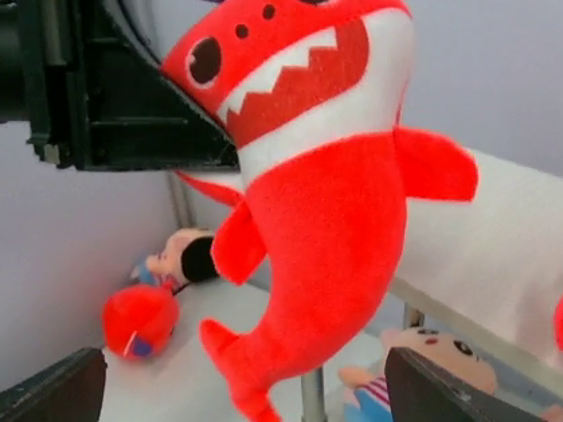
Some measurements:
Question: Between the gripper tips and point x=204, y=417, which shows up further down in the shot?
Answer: point x=204, y=417

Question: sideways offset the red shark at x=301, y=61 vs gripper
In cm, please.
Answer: right 2.4

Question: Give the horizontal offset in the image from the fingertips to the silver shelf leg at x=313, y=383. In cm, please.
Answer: right 6.4

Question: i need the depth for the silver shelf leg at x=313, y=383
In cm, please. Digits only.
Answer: 56.2

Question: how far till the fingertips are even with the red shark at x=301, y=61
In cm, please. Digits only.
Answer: 14.9

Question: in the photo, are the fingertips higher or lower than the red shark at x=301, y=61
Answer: lower

